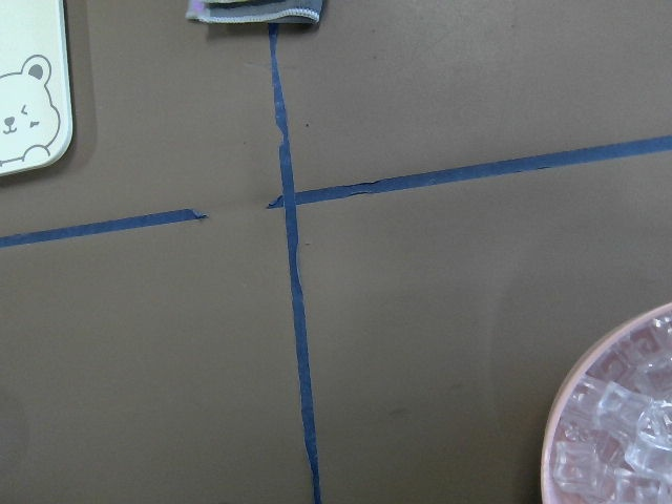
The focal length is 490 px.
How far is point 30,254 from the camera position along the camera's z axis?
447 millimetres

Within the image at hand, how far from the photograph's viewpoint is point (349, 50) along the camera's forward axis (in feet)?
1.263

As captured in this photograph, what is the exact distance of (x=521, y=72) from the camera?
354 mm

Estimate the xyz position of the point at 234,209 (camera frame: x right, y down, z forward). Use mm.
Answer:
(-85, -34, 402)

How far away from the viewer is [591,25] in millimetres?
344

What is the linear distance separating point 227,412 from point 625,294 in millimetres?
310

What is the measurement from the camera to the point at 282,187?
393mm

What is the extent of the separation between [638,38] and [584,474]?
292 mm

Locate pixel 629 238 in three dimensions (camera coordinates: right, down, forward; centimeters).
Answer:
(20.0, -0.8, 33.2)

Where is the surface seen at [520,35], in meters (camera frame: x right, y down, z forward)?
(0.134, -0.158, 0.355)

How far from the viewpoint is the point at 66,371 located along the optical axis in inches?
17.02

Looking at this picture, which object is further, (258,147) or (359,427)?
(258,147)

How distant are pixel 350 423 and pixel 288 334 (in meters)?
0.083

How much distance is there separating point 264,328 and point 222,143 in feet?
0.518

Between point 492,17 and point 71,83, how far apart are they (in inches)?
14.57

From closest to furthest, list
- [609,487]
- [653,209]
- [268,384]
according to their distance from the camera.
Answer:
1. [609,487]
2. [653,209]
3. [268,384]

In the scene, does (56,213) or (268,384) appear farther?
(56,213)

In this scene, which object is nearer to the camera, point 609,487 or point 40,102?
point 609,487

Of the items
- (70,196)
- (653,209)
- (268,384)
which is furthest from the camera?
(70,196)

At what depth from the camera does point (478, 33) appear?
0.362 meters

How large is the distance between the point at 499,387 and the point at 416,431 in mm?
68

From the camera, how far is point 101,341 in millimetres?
425

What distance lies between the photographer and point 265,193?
1.299 ft
